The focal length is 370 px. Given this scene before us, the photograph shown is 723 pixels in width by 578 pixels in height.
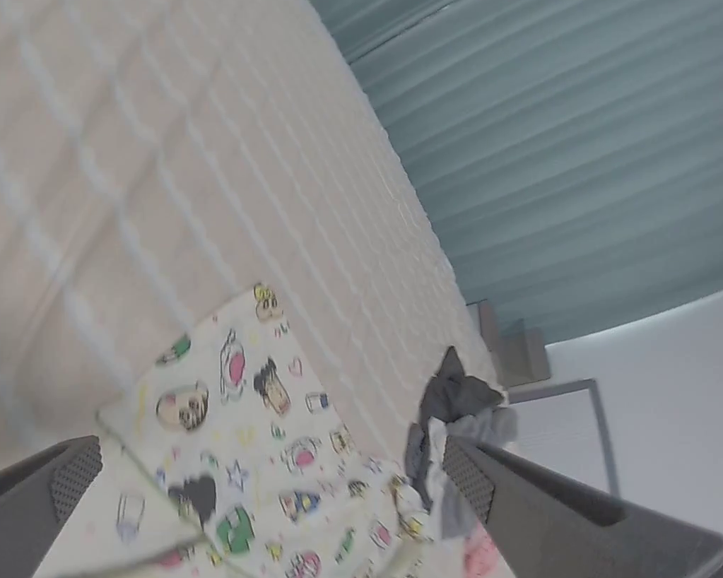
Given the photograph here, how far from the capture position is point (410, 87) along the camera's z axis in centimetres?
128.5

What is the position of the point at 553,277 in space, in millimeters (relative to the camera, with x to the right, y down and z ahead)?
(915, -44, 1710)

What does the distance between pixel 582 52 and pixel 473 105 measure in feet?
1.50

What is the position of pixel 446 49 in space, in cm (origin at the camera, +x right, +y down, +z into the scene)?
(34.4, -84.5, 118.0)

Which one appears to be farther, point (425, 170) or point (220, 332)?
point (425, 170)

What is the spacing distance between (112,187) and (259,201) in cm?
20.5

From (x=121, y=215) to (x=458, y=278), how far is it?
5.497 ft

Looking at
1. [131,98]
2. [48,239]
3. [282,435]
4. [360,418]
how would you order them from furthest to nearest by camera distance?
[360,418]
[282,435]
[131,98]
[48,239]

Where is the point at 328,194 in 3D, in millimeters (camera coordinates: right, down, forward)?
(-55, -163, 625)

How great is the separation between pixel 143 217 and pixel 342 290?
0.34 meters

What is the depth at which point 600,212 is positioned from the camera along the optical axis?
1.46 m

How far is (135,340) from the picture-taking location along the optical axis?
24.0cm

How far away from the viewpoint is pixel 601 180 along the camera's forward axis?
1.38 metres

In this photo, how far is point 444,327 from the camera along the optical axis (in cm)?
106.6

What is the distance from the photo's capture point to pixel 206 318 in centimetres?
31.1

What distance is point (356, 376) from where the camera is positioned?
0.54 m

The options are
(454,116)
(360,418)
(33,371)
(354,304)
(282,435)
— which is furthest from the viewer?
(454,116)

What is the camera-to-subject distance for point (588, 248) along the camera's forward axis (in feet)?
5.19

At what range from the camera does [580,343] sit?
1850 mm

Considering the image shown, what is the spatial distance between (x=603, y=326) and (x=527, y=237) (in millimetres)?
729

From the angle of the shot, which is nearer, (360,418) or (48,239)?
(48,239)

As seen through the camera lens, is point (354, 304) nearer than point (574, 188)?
Yes

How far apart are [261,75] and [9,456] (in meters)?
0.61
